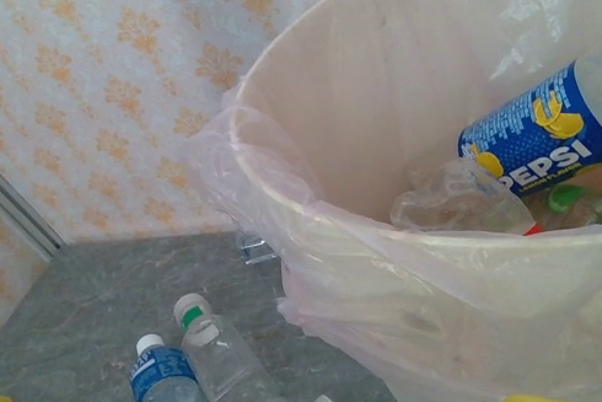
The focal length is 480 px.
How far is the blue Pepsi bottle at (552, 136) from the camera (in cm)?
26.7
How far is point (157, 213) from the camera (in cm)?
74.2
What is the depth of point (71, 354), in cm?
63.9
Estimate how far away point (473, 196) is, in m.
0.221
